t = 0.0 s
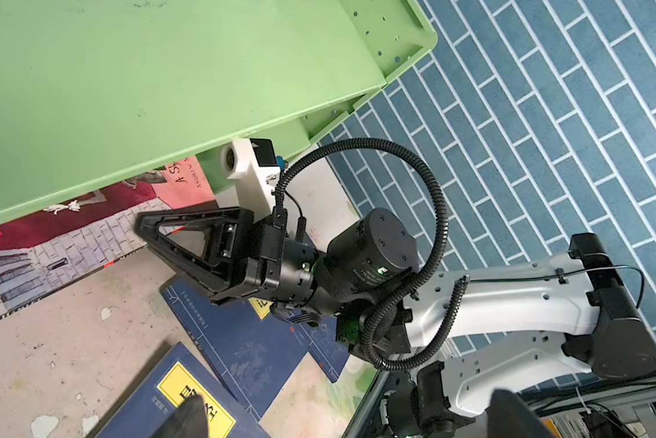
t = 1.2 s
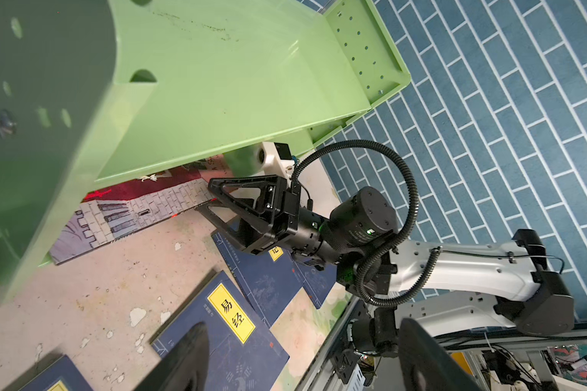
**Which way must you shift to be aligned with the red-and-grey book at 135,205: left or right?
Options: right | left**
left

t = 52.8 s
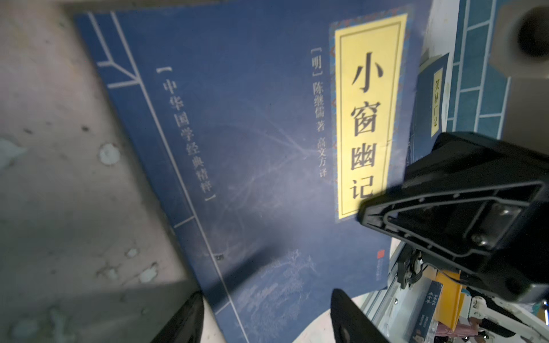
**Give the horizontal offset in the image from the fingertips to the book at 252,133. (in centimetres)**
left by 0.5 centimetres

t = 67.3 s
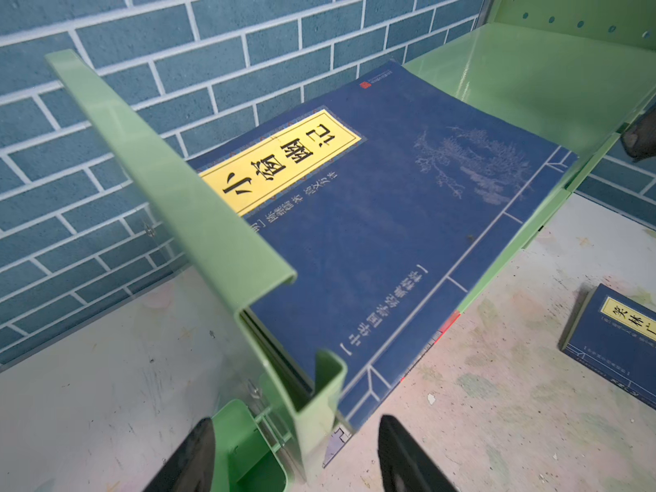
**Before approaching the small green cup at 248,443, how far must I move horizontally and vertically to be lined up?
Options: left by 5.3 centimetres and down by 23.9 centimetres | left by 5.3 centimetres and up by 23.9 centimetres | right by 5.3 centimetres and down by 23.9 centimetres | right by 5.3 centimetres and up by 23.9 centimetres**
left by 5.3 centimetres and down by 23.9 centimetres

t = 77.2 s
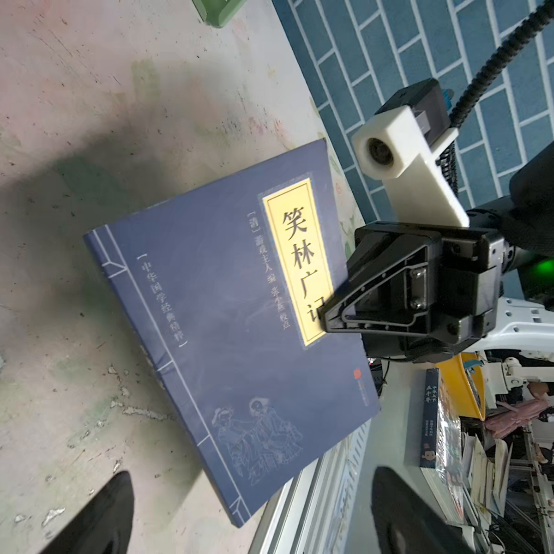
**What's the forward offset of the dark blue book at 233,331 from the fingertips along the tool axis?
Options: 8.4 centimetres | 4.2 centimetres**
8.4 centimetres

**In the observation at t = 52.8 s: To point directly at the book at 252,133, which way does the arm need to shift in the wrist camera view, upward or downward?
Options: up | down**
up

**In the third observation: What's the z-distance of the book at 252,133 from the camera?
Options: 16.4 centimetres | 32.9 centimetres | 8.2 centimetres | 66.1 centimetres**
8.2 centimetres

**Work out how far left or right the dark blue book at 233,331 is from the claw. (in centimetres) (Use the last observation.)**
left by 0.8 centimetres

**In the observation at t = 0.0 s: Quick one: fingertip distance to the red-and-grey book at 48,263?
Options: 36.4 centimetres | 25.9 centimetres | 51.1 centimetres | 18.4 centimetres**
25.9 centimetres

